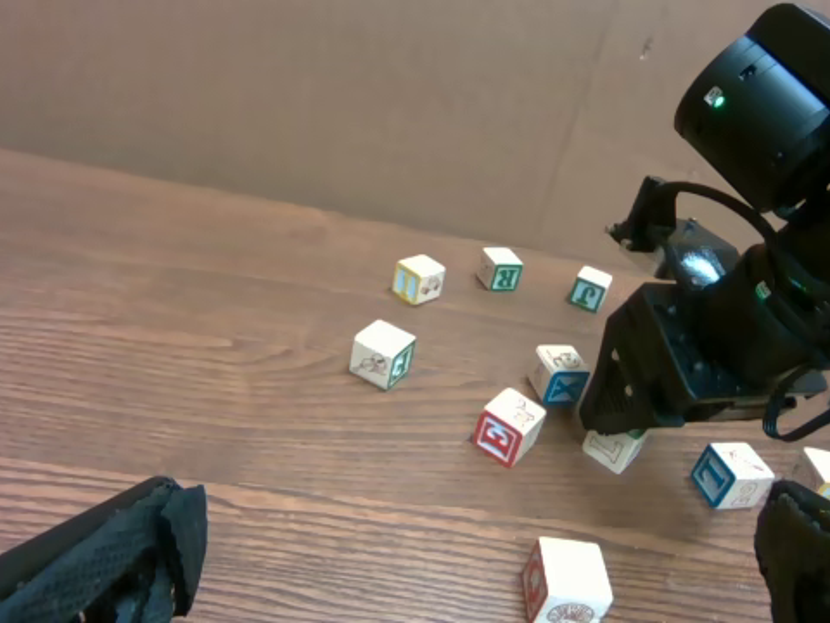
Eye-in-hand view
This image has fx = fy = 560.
Q1. For alignment with the block at (730, 475), would you move the gripper left or right?
A1. right

Q2. Determine whether the yellow-faced cube at (419, 270) is within 50 centimeters of the end-effector fingertips. Write 1 for yes and 0 for no.
A2. 1

Q3. How far laterally do the gripper fingers have to travel to be aligned with the pale wooden cube at (381, 360)?
A3. left: 5.1 centimeters

Q4. How much more forward travel do the fingers need to be level with the block at (730, 475)?
A4. 19.1 centimeters

